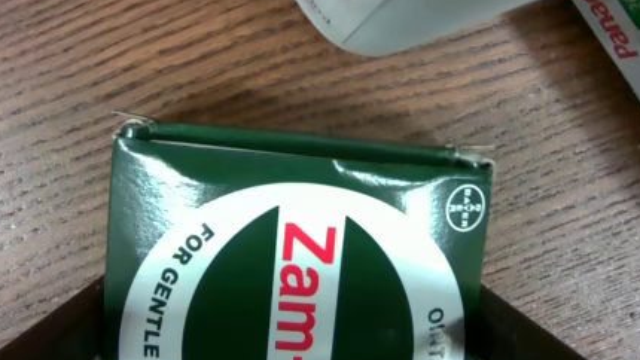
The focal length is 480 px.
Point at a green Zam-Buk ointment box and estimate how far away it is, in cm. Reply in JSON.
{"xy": [296, 240], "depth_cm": 7.4}
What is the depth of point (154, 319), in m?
0.074
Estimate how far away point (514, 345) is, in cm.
6.6
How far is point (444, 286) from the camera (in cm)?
7.6
